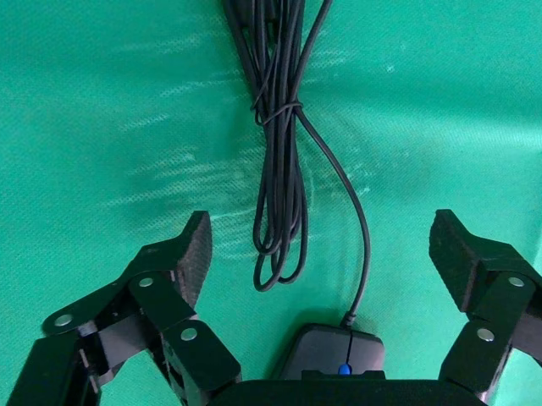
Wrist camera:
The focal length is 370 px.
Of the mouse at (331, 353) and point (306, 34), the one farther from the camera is the mouse at (331, 353).
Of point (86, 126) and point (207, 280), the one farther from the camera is point (207, 280).
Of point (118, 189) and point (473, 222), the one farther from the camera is point (473, 222).
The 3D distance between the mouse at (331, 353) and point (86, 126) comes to 15.2 cm.
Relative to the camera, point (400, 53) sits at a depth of 16.0 cm.
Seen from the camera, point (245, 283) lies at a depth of 17.6 cm.
